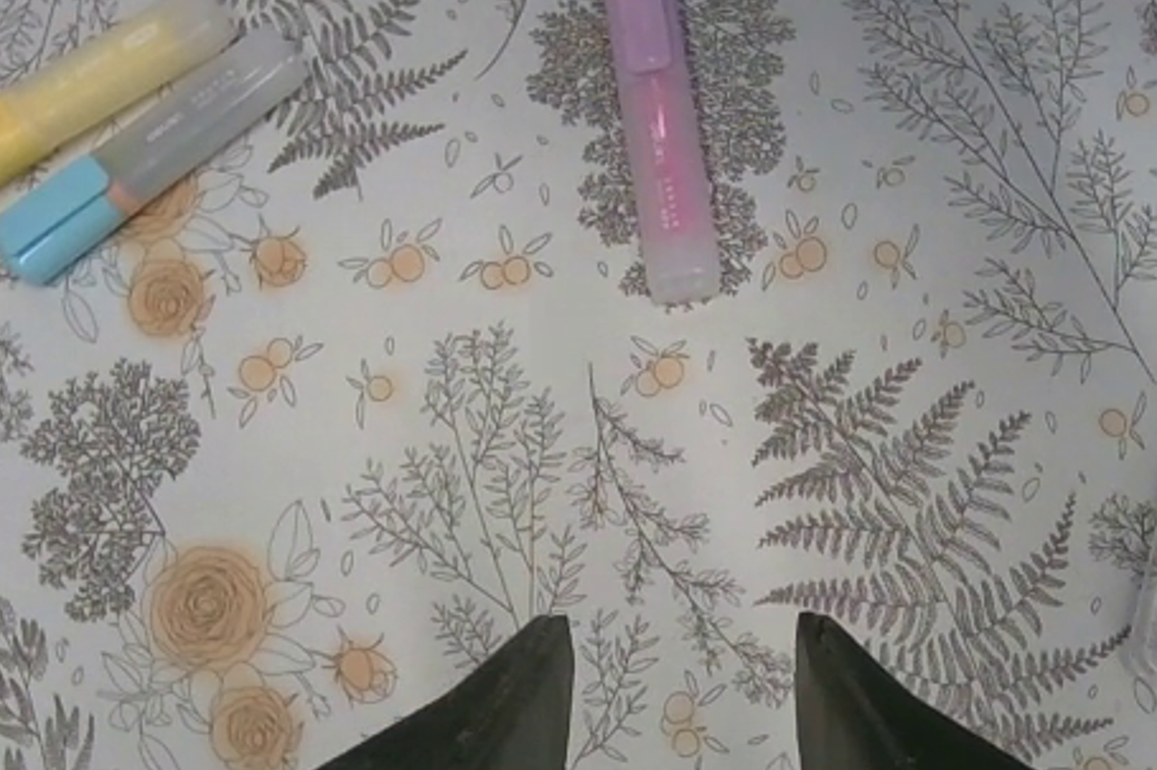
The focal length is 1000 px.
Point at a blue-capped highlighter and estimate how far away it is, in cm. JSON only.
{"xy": [41, 235], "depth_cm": 32.0}
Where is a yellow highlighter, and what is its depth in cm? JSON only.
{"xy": [13, 130], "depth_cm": 32.6}
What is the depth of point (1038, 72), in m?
0.327
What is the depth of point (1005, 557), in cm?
30.4
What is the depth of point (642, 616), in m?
0.308
